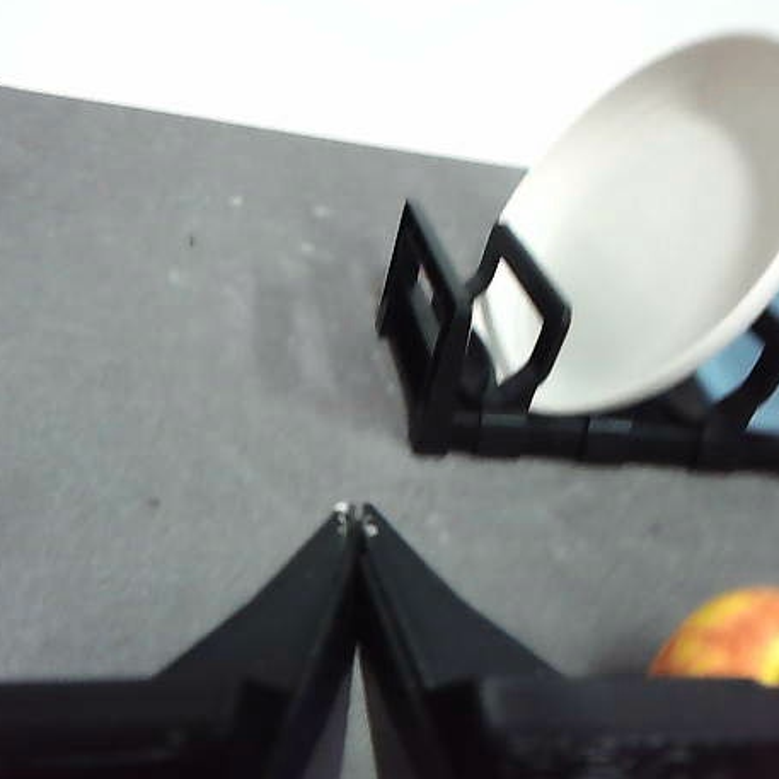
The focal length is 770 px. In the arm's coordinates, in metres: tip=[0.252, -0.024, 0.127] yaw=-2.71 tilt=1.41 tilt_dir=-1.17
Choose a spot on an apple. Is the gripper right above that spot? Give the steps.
Apple: pixel (778, 648)
Spot straight below the gripper: below the image
Offset right in the image ~ 0.130 m
Offset up in the image ~ 0.047 m
Image right, in the arm's axes = (cos(yaw), sin(yaw)) = (cos(-2.71), sin(-2.71)) = (-0.908, -0.418)
Image up, in the arm's axes = (-sin(yaw), cos(yaw)) = (0.418, -0.908)
Move = offset right * image right + offset up * image up = 0.130 * (-0.908, -0.418) + 0.047 * (0.418, -0.908) = (-0.098, -0.097) m
Target = tip + move = (0.252, -0.024) + (-0.098, -0.097) = (0.154, -0.121) m
Length of the move = sqrt((-0.098)**2 + (-0.097)**2) = 0.138 m
Lined up (within 0.02 m)? 0.138 >= 0.02, so no
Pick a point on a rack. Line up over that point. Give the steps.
Rack: pixel (481, 389)
Spot straight below the gripper: below the image
Offset right in the image ~ 0.080 m
Offset up in the image ~ 0.223 m
Image right, in the arm's axes = (cos(yaw), sin(yaw)) = (cos(-2.71), sin(-2.71)) = (-0.908, -0.418)
Image up, in the arm's axes = (-sin(yaw), cos(yaw)) = (0.418, -0.908)
Move = offset right * image right + offset up * image up = 0.080 * (-0.908, -0.418) + 0.223 * (0.418, -0.908) = (0.021, -0.236) m
Target = tip + move = (0.252, -0.024) + (0.021, -0.236) = (0.273, -0.260) m
Length of the move = sqrt(0.021**2 + (-0.236)**2) = 0.237 m
Already lined up (within 0.02 m)? 0.237 >= 0.02, so no
